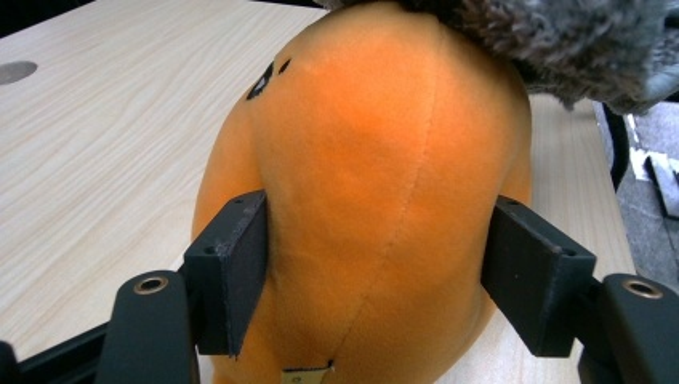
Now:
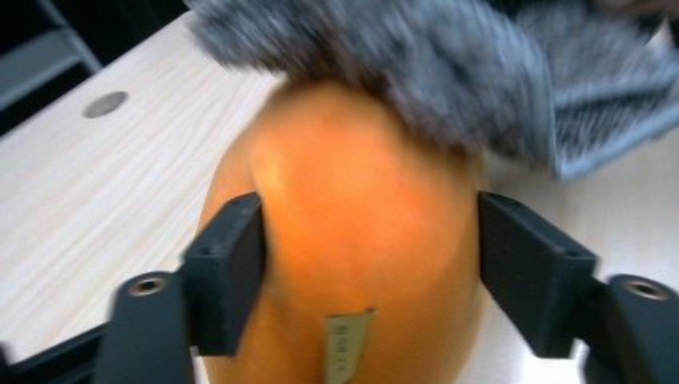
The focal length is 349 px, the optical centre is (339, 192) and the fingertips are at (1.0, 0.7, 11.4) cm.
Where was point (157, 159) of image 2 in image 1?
[74, 136]
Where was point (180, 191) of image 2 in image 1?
[100, 172]
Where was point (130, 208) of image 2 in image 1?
[34, 188]
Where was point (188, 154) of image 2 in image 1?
[113, 134]
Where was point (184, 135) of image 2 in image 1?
[111, 113]
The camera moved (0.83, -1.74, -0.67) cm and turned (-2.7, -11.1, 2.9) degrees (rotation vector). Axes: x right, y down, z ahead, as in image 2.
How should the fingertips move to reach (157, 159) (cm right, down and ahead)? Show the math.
Same point in image 1: (74, 136)
Lens distortion: small
Corrected for the turn = (74, 136) rotated by (2.7, 11.1, -2.9) degrees = (164, 137)
Shift in y = 137 - 159 = -22 px
Pixels from centre = 137 - 192 = -55 px
Depth = (focal length * move down - pixels from centre * move ahead) / shift = (349 * (-1.74) - (-55) * (-0.67)) / (-22) = (-607.26 - 36.85) / (-22) = -644.11 / (-22) = 29.3 cm
Right of the camera = (x - centre x) * depth / focal length = (157 - 339) * 29.3 / 349 = -15.3 cm
Down from the camera = (y - centre y) * depth / focal length = (159 - 192) * 29.3 / 349 = -2.8 cm
From the fingertips = (right, down, depth) - fingertips = (-15.3, -2.8, 29.3) - (1.0, 0.7, 11.4) = (-16.3, -3.5, 17.9) cm
Between the fingers? no
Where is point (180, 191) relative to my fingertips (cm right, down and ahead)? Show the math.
Same point in image 1: (100, 172)
Lens distortion: small
Corrected for the turn = (100, 172) rotated by (2.7, 11.1, -2.9) degrees = (187, 168)
Shift in y = 168 - 191 = -23 px
Pixels from centre = 168 - 192 = -24 px
Depth = (focal length * move down - pixels from centre * move ahead) / shift = (349 * (-1.74) - (-24) * (-0.67)) / (-23) = (-607.26 - 16.08) / (-23) = -623.34 / (-23) = 27.1 cm
Right of the camera ≈ -12.5 cm
Down from the camera ≈ -0.1 cm
From the fingertips = (right, down, depth) - fingertips = (-12.5, -0.1, 27.1) - (1.0, 0.7, 11.4) = (-13.5, -0.8, 15.7) cm
Between the fingers? no
